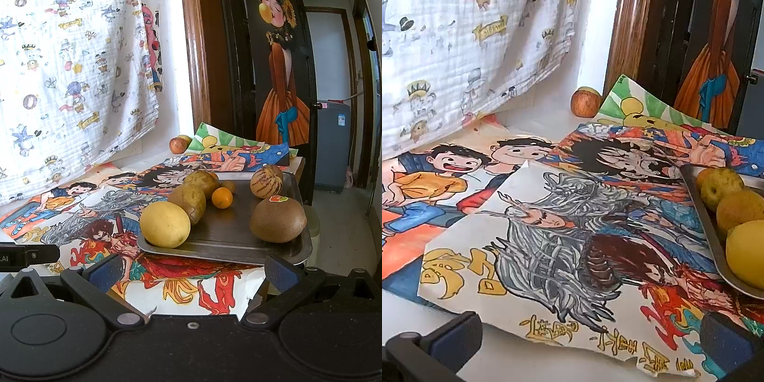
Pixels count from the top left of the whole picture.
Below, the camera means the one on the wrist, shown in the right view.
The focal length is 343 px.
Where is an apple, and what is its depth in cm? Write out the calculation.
Location: (585, 102)
Endpoints: (571, 98), (600, 108)
Span in the image = sqrt((600 - 571)^2 + (108 - 98)^2) = 31 px
True span: about 6.4 cm
Distance from the camera = focal length * true span / span in the image = 343 * 6.4 / 31 = 70.8 cm
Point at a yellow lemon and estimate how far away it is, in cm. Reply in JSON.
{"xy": [762, 254], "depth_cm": 22.7}
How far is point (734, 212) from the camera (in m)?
0.286
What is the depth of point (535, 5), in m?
0.464
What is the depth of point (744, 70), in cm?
136.2
